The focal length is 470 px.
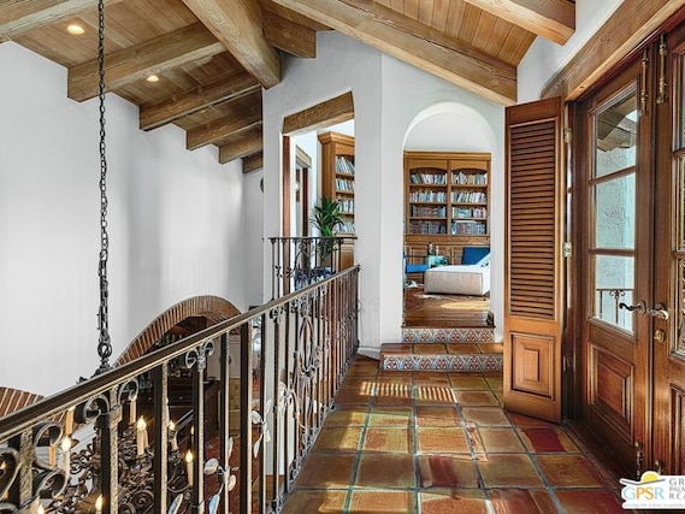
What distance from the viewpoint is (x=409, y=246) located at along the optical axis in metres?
8.91

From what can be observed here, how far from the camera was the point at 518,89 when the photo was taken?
146 inches

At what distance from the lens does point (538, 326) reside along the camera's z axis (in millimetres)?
2900

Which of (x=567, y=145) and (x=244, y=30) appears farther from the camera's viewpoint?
(x=244, y=30)

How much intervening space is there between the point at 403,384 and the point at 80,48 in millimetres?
4098

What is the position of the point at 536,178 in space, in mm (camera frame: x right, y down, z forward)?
(1182, -477, 2883)

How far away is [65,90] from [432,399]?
14.5 ft

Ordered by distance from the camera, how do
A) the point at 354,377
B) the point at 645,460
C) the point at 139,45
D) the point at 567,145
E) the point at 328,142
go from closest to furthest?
the point at 645,460, the point at 567,145, the point at 354,377, the point at 139,45, the point at 328,142

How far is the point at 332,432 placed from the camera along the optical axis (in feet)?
8.80

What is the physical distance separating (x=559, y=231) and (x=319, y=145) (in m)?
6.00

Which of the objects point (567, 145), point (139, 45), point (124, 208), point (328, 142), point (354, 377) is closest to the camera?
point (567, 145)

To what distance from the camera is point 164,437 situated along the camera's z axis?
110 centimetres

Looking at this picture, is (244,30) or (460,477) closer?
(460,477)

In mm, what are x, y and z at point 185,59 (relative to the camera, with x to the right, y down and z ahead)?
(-1479, -1867, 4494)

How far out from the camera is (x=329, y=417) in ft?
9.56

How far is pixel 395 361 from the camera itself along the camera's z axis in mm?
4001

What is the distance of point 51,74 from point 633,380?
5150mm

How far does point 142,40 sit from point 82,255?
2.21m

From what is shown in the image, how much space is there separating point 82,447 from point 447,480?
13.5ft

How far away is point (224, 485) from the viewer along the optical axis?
1.37 metres

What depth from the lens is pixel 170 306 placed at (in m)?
6.75

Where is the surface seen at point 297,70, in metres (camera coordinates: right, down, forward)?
(-0.51, -2.13, 5.41)

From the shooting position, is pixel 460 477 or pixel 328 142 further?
pixel 328 142
